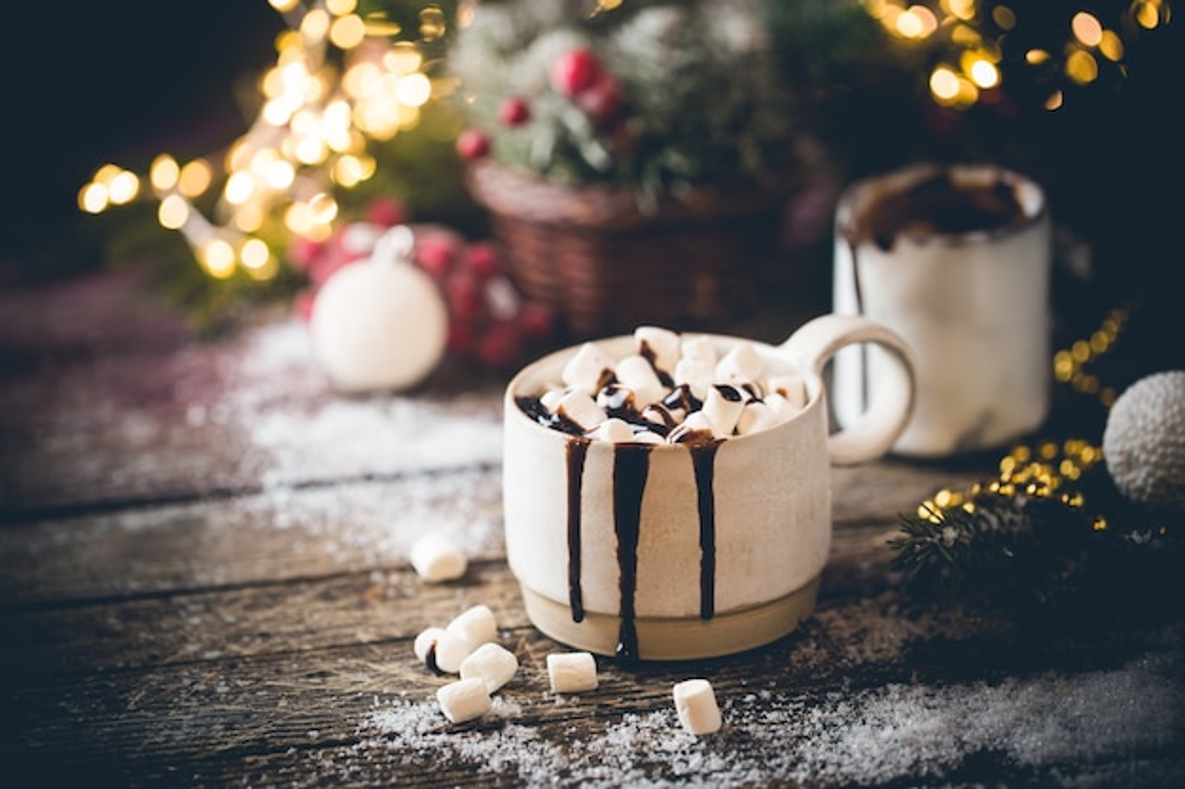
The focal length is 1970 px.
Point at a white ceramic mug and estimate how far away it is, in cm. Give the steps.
Location: (686, 513)
Endpoints: (523, 585), (909, 407)
Size in pixels = sqrt((909 - 523)^2 + (585 - 407)^2) = 425 px
Actual size ≈ 13.5 cm
Depth = focal length * actual size / size in pixels = 1970 * 13.5 / 425 = 62.6 cm
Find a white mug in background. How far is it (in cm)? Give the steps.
Location: (949, 301)
Endpoints: (930, 165), (972, 449)
Size in pixels = sqrt((972 - 930)^2 + (449 - 165)^2) = 287 px
Actual size ≈ 10.7 cm
Depth = focal length * actual size / size in pixels = 1970 * 10.7 / 287 = 73.4 cm
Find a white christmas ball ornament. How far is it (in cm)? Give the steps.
Location: (379, 326)
Endpoints: (313, 343), (445, 309)
Size in pixels = sqrt((445 - 313)^2 + (343 - 309)^2) = 136 px
Actual size ≈ 5.7 cm
Depth = focal length * actual size / size in pixels = 1970 * 5.7 / 136 = 82.6 cm
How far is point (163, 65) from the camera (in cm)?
105.8
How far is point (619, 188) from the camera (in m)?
0.810
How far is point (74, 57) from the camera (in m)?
1.027
